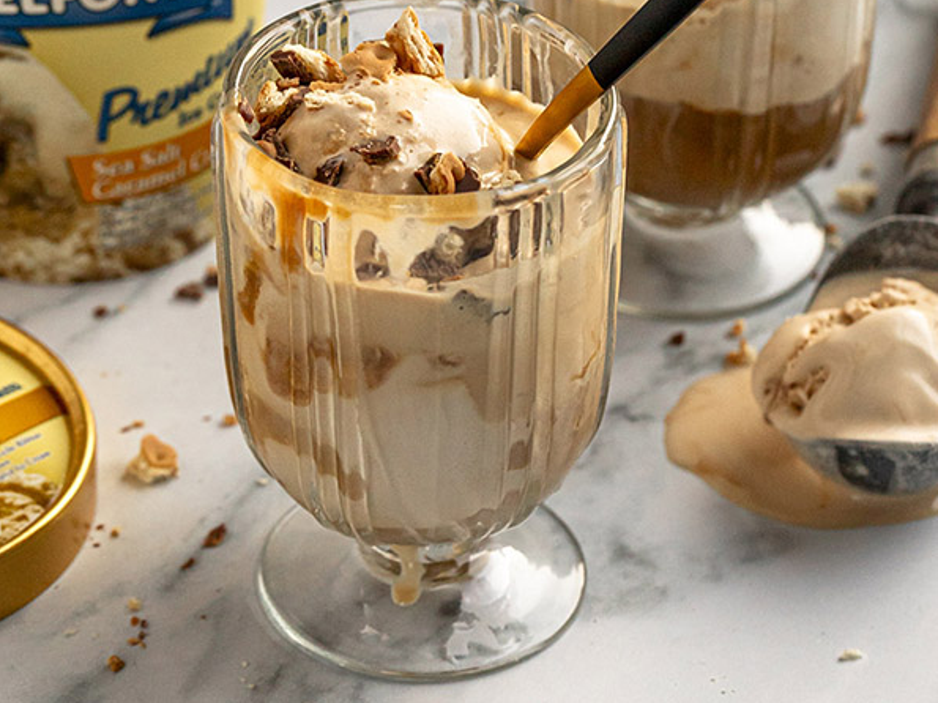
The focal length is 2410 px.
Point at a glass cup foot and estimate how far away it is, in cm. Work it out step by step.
Position in the image: (443, 612)
Edges: (260, 599), (582, 596)
Size in pixels = √((582 - 260)² + (599 - 596)²) = 322 px
Actual size ≈ 6.9 cm
Depth = focal length · actual size / size in pixels = 2410 · 6.9 / 322 = 51.6 cm
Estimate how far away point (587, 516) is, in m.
0.54
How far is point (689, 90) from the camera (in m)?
0.55
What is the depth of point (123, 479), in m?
0.55
